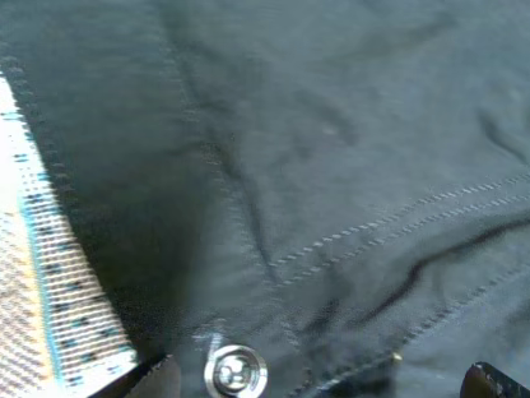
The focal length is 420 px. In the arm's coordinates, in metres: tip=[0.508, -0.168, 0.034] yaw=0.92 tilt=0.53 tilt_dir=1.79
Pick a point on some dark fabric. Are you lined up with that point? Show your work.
Dark fabric: at (371, 179)
Spot straight below the gripper: (276, 329)
Gap right in the picture ≈ 0.032 m
Gap up in the picture ≈ 0.048 m
Picture right, in the arm's axes = (cos(yaw), sin(yaw)) = (cos(0.92), sin(0.92)) = (0.606, 0.796)
Picture up, in the arm's axes = (-sin(yaw), cos(yaw)) = (-0.796, 0.606)
Move = gap right * picture right + gap up * picture up = 0.032 * (0.606, 0.796) + 0.048 * (-0.796, 0.606) = (-0.019, 0.055) m
Target = tip + move = (0.508, -0.168) + (-0.019, 0.055) = (0.489, -0.113) m
Length of the move = sqrt((-0.019)^2 + 0.055^2) = 0.058 m
Lined up (within 0.02 m)? 0.058 >= 0.02, so no
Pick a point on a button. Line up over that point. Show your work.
Button: at (236, 371)
Spot straight below the gripper: (276, 329)
Gap right in the picture ≈ -0.013 m
Gap up in the picture ≈ -0.012 m
Picture right, in the arm's axes = (cos(yaw), sin(yaw)) = (cos(0.92), sin(0.92)) = (0.606, 0.796)
Picture up, in the arm's axes = (-sin(yaw), cos(yaw)) = (-0.796, 0.606)
Move = gap right * picture right + gap up * picture up = -0.013 * (0.606, 0.796) + (-0.012) * (-0.796, 0.606) = (0.002, -0.018) m
Target = tip + move = (0.508, -0.168) + (0.002, -0.018) = (0.510, -0.186) m
Length of the move = sqrt(0.002^2 + (-0.018)^2) = 0.018 m
Already lined up (within 0.02 m)? 0.018 < 0.02, so yes
